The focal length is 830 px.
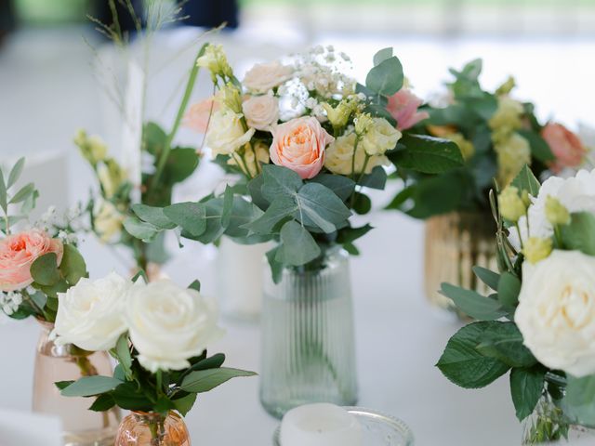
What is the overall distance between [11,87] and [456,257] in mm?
4459

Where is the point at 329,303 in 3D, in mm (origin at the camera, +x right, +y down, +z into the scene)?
(38, 96, 995)

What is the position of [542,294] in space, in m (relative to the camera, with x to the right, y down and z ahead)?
(0.19, 0.05, 0.63)

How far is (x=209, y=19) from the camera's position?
6.44 metres

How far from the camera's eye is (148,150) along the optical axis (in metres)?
1.23

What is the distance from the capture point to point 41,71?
5.77 m

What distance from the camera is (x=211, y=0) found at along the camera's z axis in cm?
636

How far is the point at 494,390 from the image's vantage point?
3.48 ft

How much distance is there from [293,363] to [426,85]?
13.0 feet

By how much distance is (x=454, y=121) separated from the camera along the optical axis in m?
1.22

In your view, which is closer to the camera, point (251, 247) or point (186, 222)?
point (186, 222)

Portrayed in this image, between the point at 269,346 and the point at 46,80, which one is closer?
the point at 269,346

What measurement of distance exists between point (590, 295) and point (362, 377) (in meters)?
0.53

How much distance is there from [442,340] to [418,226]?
504 millimetres

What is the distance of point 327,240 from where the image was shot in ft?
3.19

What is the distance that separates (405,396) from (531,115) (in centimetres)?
47

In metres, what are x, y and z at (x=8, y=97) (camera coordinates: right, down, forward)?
(-1.67, -0.73, 4.83)

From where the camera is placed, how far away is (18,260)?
82cm

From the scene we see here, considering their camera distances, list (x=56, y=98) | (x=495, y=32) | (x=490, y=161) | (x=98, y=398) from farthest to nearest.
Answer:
(x=495, y=32), (x=56, y=98), (x=490, y=161), (x=98, y=398)

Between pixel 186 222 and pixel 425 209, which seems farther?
pixel 425 209

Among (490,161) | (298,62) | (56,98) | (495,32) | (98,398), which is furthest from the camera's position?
(495,32)

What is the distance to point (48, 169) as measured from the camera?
4.38 ft

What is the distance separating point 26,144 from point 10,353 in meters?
2.50
